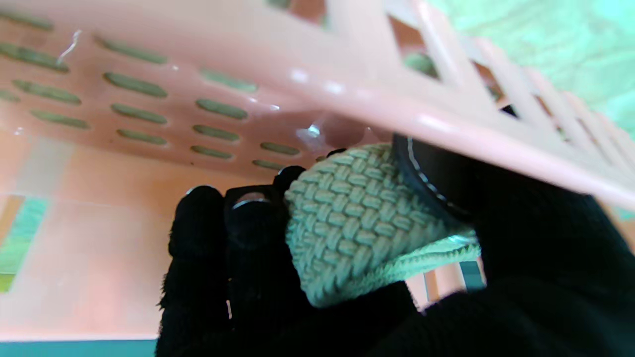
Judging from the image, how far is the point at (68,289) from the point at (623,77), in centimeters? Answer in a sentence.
From the point at (68,289) to the point at (623,77) it is 22.2cm.
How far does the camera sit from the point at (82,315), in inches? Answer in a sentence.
Along the camera's viewing axis, the point at (82,315) is 4.1in out.
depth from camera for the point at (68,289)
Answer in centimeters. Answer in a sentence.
The depth of the point at (68,289) is 10.4cm.
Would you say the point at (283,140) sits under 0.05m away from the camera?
No
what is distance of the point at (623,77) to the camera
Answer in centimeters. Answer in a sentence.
In this image, the depth of the point at (623,77) is roughly 9.4cm.
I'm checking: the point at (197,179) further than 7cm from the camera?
Yes
